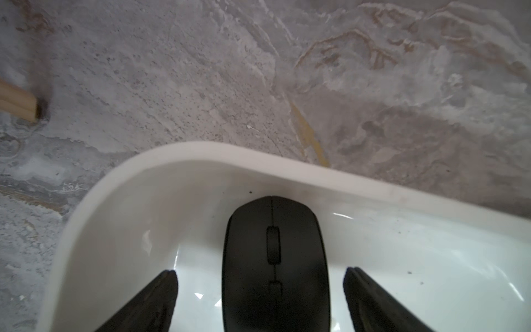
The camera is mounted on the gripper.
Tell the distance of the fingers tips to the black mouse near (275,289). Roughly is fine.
15 millimetres

